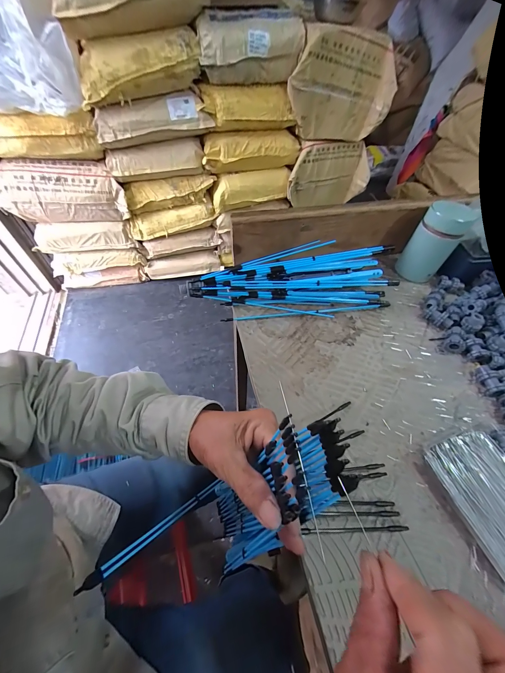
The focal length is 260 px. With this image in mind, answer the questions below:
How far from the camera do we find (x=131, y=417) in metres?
0.250

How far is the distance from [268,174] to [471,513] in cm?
131.8

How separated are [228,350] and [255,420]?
3.370ft

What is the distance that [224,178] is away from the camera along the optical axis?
1168 millimetres

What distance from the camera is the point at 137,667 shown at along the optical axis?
12.26 inches

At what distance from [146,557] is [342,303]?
920 millimetres

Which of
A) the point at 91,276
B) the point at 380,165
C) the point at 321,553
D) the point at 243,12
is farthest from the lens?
the point at 380,165

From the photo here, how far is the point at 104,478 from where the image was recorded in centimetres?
43.5

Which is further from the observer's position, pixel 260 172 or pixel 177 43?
pixel 260 172

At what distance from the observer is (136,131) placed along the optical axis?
947 millimetres

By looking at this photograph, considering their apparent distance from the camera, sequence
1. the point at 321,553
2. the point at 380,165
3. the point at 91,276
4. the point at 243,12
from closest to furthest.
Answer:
the point at 321,553 < the point at 243,12 < the point at 91,276 < the point at 380,165

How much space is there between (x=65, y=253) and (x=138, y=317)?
421mm

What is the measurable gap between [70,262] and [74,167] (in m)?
0.409

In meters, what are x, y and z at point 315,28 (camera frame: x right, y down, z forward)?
(0.199, -0.978, 0.833)

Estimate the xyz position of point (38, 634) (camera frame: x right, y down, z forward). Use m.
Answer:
(-0.160, 0.223, 0.196)

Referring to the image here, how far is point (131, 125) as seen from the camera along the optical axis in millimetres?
917

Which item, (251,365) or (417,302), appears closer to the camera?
(251,365)

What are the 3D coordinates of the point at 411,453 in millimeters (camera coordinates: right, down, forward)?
(177, 129, 291)

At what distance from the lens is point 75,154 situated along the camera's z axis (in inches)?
39.21

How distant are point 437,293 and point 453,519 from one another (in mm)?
312

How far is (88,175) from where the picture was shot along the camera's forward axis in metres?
1.049

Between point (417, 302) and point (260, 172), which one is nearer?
point (417, 302)

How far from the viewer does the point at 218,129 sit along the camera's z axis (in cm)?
103.3
